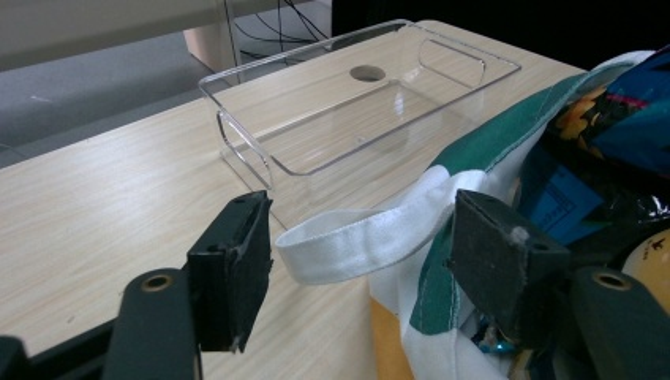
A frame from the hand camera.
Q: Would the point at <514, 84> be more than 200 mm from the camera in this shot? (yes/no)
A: yes
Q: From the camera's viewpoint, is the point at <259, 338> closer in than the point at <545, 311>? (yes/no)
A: no
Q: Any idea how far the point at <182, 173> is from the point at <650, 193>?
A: 327 mm
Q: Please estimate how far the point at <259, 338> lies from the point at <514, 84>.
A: 444 mm
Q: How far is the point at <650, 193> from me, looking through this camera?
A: 136 mm
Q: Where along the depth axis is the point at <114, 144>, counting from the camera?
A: 348 mm
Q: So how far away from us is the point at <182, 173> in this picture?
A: 321 mm
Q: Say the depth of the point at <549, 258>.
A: 67 mm
